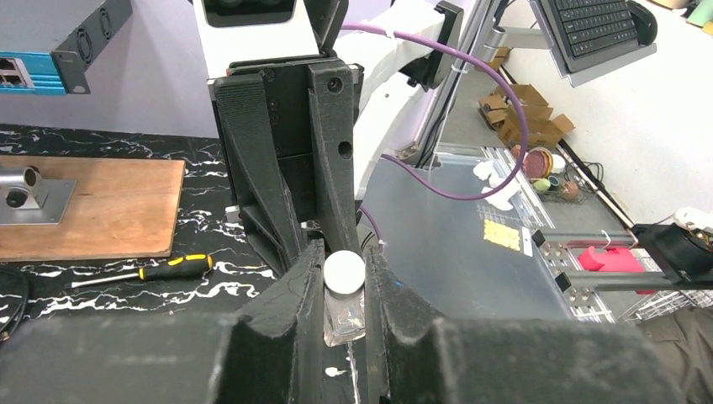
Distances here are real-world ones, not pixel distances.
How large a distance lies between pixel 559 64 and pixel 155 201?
2.401 feet

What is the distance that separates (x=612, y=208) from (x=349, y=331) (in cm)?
273.8

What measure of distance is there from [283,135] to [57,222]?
0.575 meters

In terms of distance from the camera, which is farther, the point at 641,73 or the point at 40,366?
the point at 641,73

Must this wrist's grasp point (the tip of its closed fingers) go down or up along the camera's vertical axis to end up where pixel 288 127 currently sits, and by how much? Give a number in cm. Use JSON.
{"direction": "up", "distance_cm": 6.1}

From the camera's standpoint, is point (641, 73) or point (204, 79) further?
point (641, 73)

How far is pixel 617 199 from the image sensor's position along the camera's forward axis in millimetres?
2345

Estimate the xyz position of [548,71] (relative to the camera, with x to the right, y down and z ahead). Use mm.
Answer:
(1553, -1043, 2815)

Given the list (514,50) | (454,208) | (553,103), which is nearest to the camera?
(454,208)

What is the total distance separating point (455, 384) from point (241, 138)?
0.529 feet

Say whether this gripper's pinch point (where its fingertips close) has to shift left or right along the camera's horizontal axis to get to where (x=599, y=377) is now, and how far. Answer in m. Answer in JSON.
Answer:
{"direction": "right", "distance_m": 0.023}

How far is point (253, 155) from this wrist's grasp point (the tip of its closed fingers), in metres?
0.066

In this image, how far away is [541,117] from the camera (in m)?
2.612

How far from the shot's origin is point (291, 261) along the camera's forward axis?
0.572 feet

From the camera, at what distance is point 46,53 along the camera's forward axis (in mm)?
335

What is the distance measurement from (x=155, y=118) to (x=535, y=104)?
2.686 m

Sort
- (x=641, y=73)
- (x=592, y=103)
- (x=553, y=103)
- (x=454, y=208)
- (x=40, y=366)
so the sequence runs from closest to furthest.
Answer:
(x=40, y=366) → (x=454, y=208) → (x=641, y=73) → (x=592, y=103) → (x=553, y=103)

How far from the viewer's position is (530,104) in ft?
8.785

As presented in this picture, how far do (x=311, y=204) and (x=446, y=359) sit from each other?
0.650 ft

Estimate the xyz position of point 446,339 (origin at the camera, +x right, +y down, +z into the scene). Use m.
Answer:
(0.009, 0.013, 0.034)

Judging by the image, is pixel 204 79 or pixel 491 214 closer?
pixel 204 79

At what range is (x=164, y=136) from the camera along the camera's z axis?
0.780m

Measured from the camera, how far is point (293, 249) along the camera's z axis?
176mm

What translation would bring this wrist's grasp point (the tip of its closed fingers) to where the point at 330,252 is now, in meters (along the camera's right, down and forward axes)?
(-0.009, 0.010, 0.066)

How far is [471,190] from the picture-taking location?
2.852ft

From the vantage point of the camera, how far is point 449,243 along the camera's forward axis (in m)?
0.742

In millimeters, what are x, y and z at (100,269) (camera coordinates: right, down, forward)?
(-382, 98, 551)
